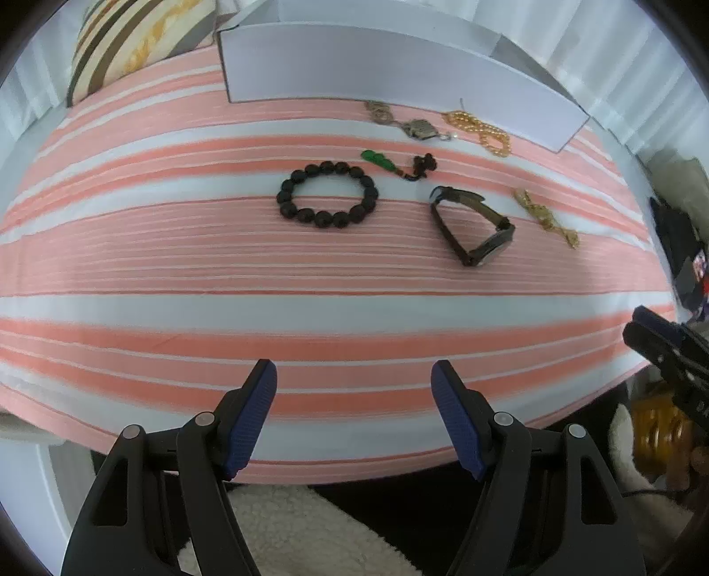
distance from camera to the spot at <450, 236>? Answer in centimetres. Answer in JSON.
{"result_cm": 19.5}
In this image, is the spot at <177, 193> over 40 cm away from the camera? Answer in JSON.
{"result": false}
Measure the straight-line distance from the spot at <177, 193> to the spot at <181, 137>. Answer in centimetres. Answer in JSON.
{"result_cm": 8.6}
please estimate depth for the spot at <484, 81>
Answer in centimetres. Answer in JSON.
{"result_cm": 21.7}
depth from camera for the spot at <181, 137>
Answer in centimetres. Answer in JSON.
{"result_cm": 21.0}
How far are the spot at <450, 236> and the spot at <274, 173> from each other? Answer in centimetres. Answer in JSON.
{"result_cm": 15.1}
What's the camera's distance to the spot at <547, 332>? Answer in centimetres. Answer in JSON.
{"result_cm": 19.3}
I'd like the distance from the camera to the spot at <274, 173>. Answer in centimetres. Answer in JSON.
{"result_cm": 20.6}
